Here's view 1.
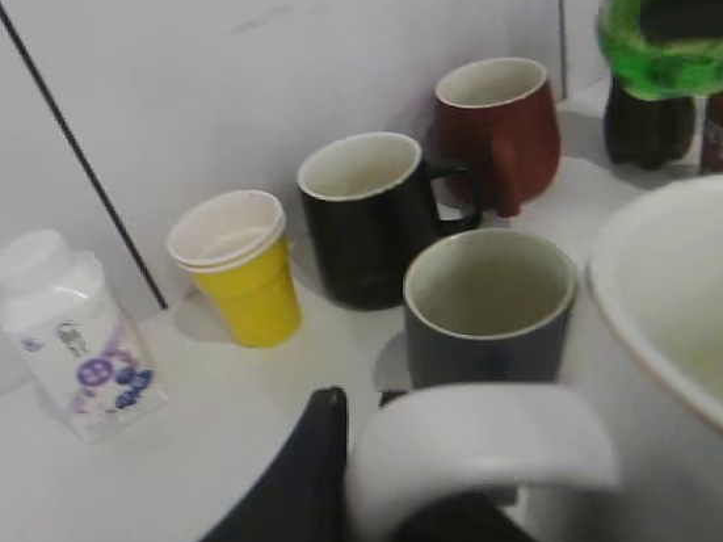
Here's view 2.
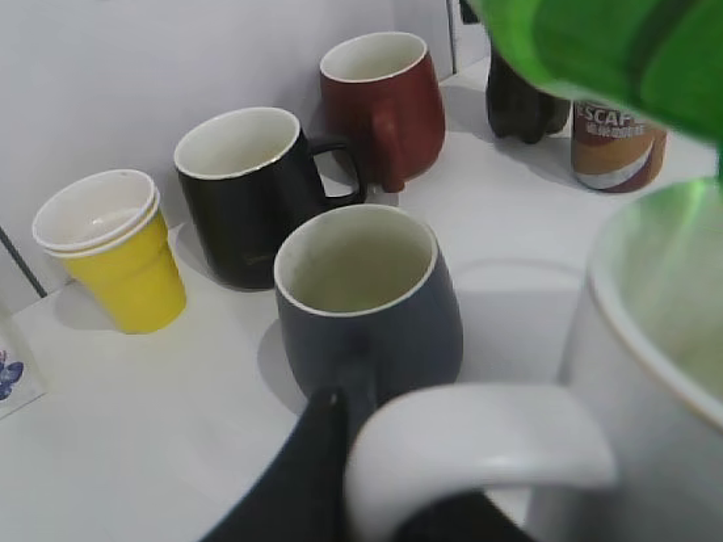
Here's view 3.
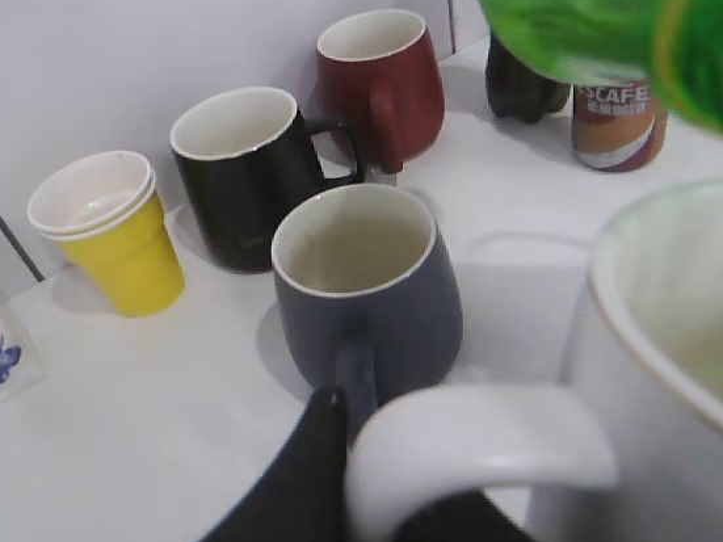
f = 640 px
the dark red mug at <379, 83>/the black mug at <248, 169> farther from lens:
the dark red mug
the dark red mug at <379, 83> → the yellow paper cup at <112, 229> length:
7.7 inches
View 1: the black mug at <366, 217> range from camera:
15.2 inches
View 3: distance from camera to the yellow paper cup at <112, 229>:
13.8 inches
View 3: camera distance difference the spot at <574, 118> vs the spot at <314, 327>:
5.7 inches
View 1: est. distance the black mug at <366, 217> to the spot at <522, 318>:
4.4 inches
